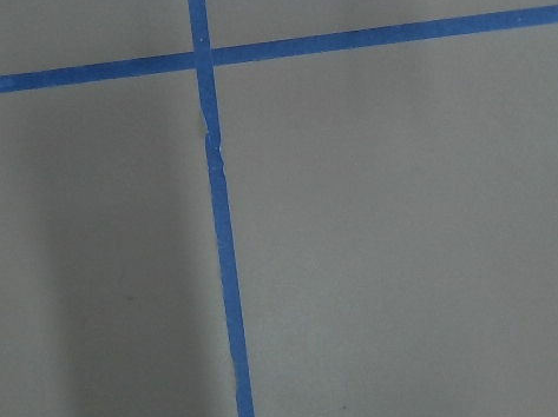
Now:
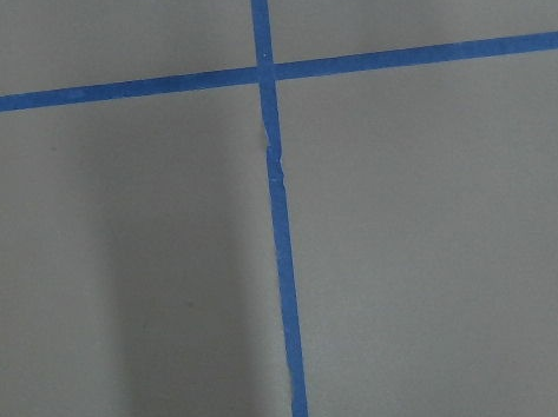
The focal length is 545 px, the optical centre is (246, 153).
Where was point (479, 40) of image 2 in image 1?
[417, 23]
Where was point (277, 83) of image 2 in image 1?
[215, 68]
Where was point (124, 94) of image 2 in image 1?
[56, 82]
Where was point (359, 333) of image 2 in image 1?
[302, 322]
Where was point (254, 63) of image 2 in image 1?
[190, 48]
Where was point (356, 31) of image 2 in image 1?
[294, 14]
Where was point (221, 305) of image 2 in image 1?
[162, 298]
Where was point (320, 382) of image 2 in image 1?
[264, 372]
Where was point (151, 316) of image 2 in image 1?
[90, 311]
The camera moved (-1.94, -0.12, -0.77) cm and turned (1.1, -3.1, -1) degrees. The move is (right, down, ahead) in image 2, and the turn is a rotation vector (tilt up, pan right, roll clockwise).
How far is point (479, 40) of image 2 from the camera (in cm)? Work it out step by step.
Same point in image 1: (417, 23)
Lens distortion: small
With the camera's turn undone = (417, 23) rotated by (-1.1, 3.1, 1) degrees = (451, 35)
Shift in x = 451 − 479 = -28 px
Pixels from centre = 451 − 246 = 205 px
Depth = (focal length × move right − pixels from centre × move ahead) ÷ shift = (545 × (-1.94) − 205 × (-0.77)) ÷ (-28) = (-1057.3 − (-157.85)) ÷ (-28) = -899.45 ÷ (-28) = 32.1 cm
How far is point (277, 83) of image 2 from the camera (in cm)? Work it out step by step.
Same point in image 1: (215, 68)
Lens distortion: small
With the camera's turn undone = (215, 68) rotated by (-1.1, 3.1, 1) degrees = (246, 79)
Shift in x = 246 − 277 = -31 px
Pixels from centre = 246 − 246 = 0 px
Depth = (focal length × move right − pixels from centre × move ahead) ÷ shift = (545 × (-1.94) − 0 × (-0.77)) ÷ (-31) = (-1057.3 − 0) ÷ (-31) = -1057.3 ÷ (-31) = 34.1 cm
